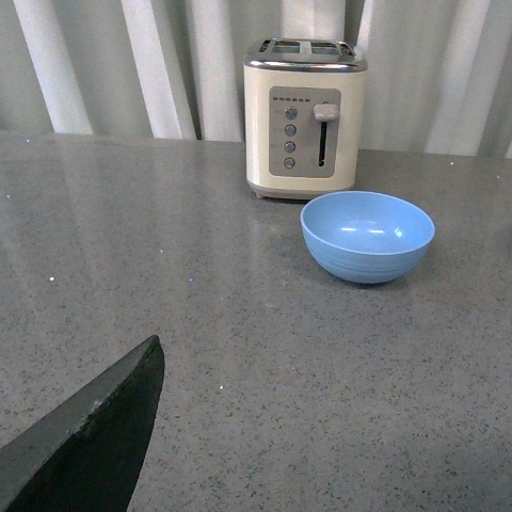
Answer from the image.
### How far the fingers are from the toaster (millimeters)? Number only.
446

### For the next grasp on the blue bowl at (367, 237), shift left or shift right?
right

### How far ahead of your fingertips is the blue bowl, counting only the way the gripper faces (millimeters)? Number only.
361

